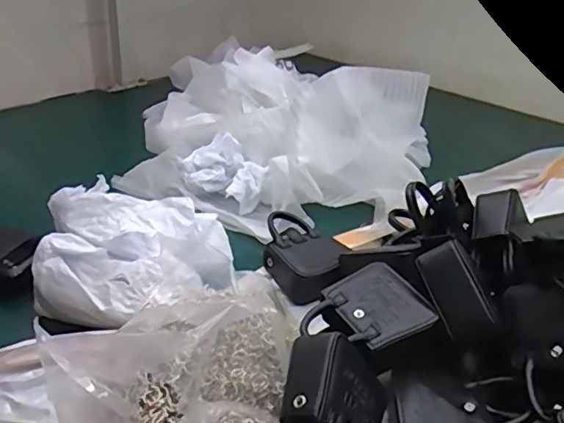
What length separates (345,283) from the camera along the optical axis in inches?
17.04

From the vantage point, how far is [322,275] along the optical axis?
503mm

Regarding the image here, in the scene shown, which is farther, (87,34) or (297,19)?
(297,19)

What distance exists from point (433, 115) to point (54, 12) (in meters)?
0.729

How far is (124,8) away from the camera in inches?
41.90

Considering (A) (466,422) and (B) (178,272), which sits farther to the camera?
(B) (178,272)

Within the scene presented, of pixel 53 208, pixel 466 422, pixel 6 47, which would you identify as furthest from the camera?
pixel 6 47

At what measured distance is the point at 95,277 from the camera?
1.556 ft

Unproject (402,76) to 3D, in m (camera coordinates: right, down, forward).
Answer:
(0.148, -0.167, 0.681)

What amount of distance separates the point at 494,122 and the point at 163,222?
0.760 m

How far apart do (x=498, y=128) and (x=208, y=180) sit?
2.085 feet

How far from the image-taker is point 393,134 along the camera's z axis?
0.712 metres

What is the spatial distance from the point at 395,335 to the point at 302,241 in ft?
0.604

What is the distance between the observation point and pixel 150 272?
0.480 metres

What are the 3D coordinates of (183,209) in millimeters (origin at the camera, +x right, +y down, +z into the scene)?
(-96, -2, 538)

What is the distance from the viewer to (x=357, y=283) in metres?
0.431

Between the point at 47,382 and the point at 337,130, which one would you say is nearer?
the point at 47,382

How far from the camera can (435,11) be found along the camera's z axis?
125.7 centimetres

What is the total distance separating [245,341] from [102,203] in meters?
0.202

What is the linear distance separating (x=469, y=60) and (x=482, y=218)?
0.926 meters

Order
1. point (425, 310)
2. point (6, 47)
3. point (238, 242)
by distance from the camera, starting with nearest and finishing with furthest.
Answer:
point (425, 310), point (238, 242), point (6, 47)

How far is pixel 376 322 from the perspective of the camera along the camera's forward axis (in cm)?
40.0

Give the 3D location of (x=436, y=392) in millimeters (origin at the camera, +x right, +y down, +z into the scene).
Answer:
(109, 127, 387)
